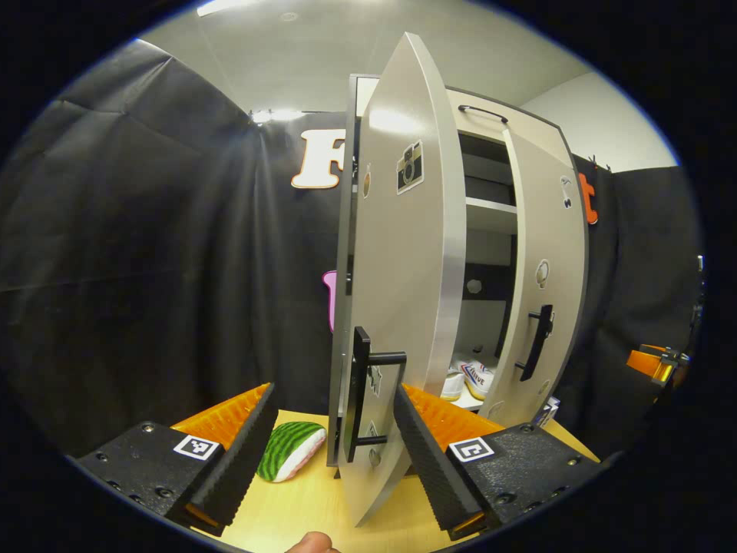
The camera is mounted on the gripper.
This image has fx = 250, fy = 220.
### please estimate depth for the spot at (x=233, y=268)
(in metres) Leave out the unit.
0.680

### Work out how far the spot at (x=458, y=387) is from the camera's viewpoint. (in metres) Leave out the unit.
0.465

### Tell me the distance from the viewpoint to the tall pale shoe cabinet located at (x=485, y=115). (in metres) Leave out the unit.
0.364

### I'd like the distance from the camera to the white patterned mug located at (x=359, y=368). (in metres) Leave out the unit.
no white patterned mug in this image

